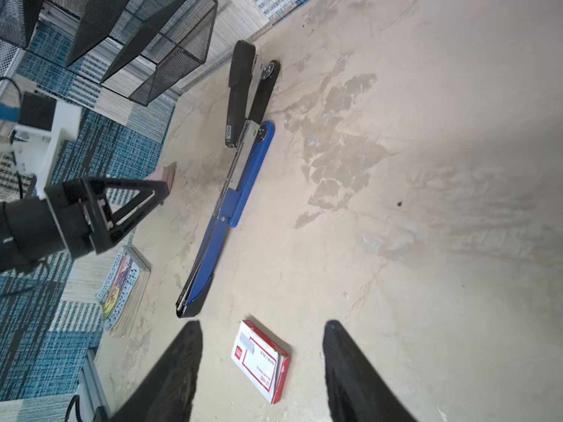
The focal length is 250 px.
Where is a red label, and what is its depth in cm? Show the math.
Location: (261, 359)
Opposite edges: (238, 330), (284, 384)
Apparent size = sqrt((284 - 238)**2 + (384 - 330)**2) = 71 px
Physical size ~ 6.9 cm
Depth = focal length * physical size / apparent size = 250 * 6.9 / 71 = 24.3 cm
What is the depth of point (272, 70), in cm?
40.9
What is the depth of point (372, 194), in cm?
22.9
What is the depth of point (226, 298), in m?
0.333
